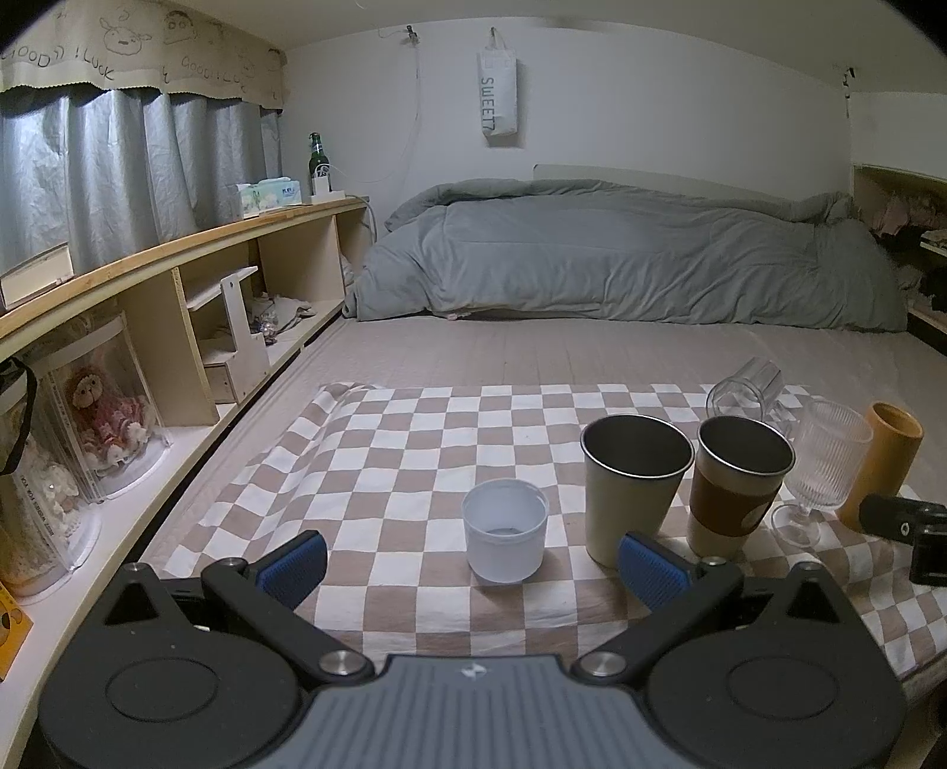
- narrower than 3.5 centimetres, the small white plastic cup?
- no
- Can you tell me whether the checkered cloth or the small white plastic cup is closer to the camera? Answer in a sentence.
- Of the small white plastic cup and the checkered cloth, the one nearer the lens is the small white plastic cup.
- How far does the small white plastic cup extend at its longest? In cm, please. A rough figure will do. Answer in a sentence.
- Tip to tip, the small white plastic cup measures about 8 centimetres.
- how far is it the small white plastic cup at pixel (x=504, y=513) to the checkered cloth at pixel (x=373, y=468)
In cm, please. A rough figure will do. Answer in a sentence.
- The direct distance between the small white plastic cup at pixel (x=504, y=513) and the checkered cloth at pixel (x=373, y=468) works out to 17 centimetres.
